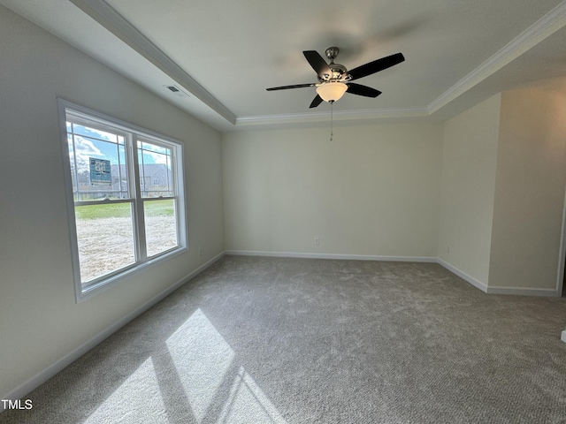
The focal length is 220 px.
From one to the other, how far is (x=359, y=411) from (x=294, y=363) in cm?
56

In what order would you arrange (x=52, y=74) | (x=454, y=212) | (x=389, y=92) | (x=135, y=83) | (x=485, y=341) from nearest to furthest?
1. (x=52, y=74)
2. (x=485, y=341)
3. (x=135, y=83)
4. (x=389, y=92)
5. (x=454, y=212)

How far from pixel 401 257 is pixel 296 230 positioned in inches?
84.3

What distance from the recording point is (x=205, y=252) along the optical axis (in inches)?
163

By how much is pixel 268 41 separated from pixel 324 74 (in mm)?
597

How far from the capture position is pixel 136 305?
252 centimetres

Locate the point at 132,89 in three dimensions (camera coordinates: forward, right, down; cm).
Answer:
(246, -167, -136)

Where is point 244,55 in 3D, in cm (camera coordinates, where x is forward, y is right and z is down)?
(225, -39, -159)

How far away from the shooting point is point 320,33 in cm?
194

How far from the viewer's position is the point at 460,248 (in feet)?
11.9

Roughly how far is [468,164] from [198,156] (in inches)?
172

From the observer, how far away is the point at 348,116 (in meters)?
3.88

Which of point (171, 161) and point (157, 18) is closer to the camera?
point (157, 18)

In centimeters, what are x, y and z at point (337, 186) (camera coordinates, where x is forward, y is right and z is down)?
(446, 109, -51)

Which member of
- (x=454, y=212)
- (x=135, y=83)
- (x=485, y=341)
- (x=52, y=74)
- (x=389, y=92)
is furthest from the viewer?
(x=454, y=212)

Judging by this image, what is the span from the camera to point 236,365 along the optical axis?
1793 millimetres

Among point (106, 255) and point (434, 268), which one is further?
point (434, 268)

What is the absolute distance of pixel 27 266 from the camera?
1572 mm

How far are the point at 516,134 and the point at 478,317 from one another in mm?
2352

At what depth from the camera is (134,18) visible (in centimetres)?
175

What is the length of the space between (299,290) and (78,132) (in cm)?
302

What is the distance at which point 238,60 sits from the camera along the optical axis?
2340 millimetres
